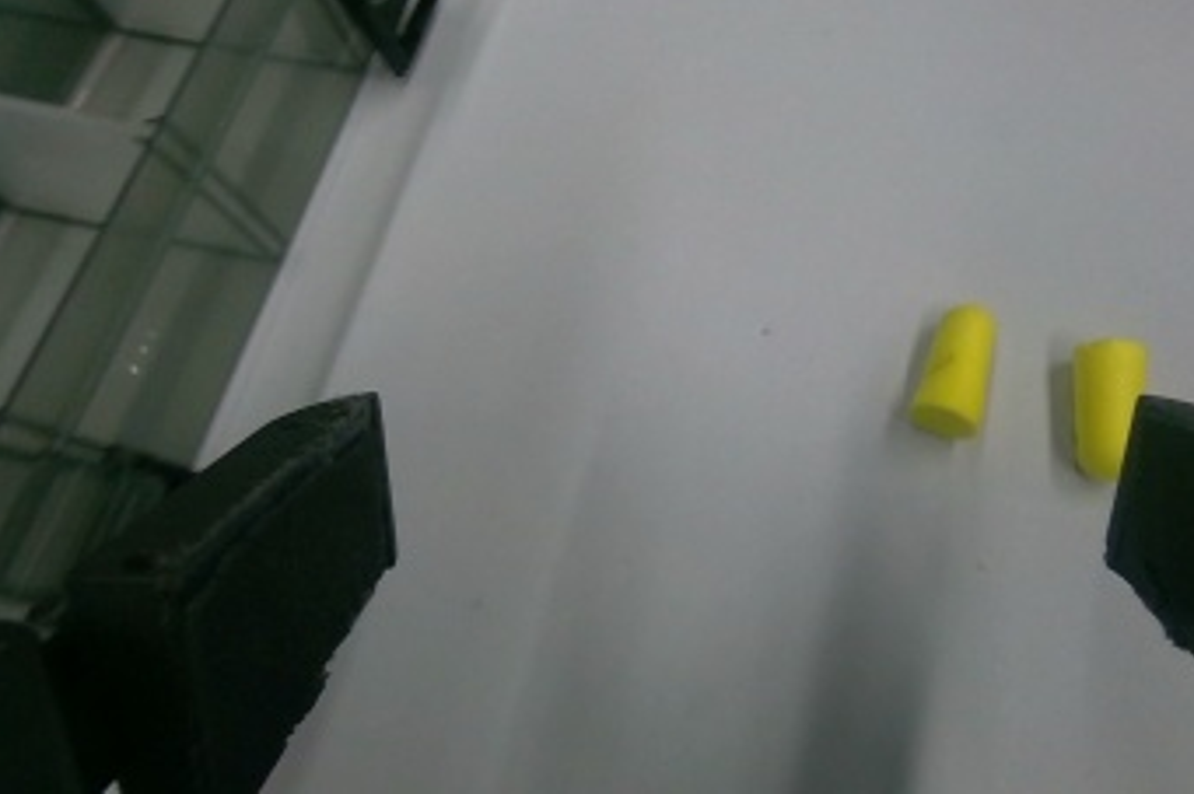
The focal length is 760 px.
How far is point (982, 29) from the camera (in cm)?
17.7
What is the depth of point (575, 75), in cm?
17.3
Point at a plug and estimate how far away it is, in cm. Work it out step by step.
Position in the image: (954, 372)
Edges: (937, 435), (980, 306)
Apparent span = √((980 - 937)² + (435 - 306)²) = 136 px
Physical span ≈ 2.6 cm
Depth = focal length × physical span / apparent span = 760 × 2.6 / 136 = 14.5 cm
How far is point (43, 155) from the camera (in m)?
0.13
